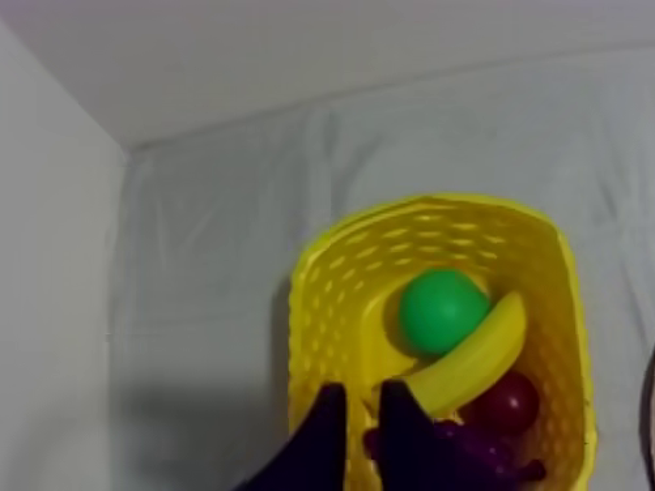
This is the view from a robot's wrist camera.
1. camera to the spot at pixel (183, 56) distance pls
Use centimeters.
46.7 centimeters or so.
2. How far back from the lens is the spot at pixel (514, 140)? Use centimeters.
About 46.0 centimeters from the camera.
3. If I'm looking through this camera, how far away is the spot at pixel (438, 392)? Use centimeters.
The spot at pixel (438, 392) sits about 33.7 centimeters away.
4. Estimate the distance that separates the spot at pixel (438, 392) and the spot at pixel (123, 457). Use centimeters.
Approximately 31.3 centimeters.
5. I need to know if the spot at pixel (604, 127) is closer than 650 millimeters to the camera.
yes
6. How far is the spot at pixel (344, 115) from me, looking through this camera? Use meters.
Roughly 0.524 meters from the viewpoint.
